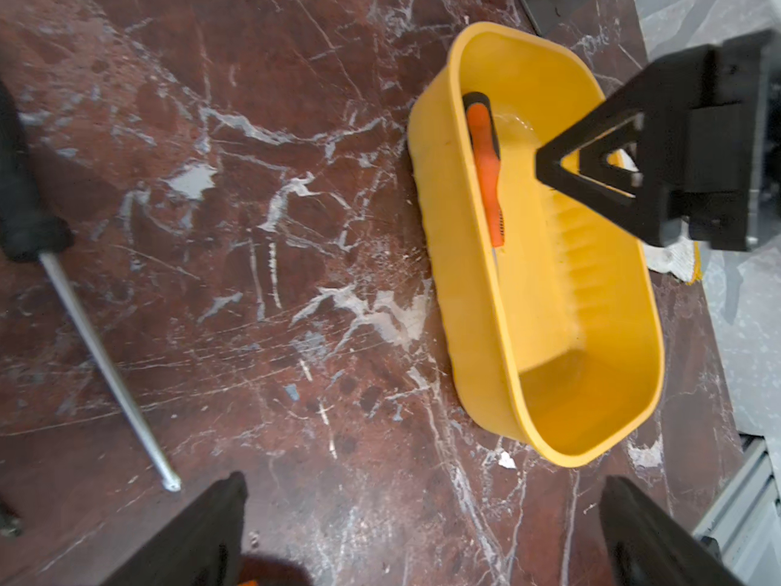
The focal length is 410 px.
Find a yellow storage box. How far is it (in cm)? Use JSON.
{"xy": [549, 319], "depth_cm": 32.9}
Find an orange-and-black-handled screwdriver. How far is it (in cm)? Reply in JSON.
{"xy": [477, 105], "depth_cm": 27.8}
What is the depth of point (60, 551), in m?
0.15
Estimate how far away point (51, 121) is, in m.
0.17
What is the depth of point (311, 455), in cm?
20.5
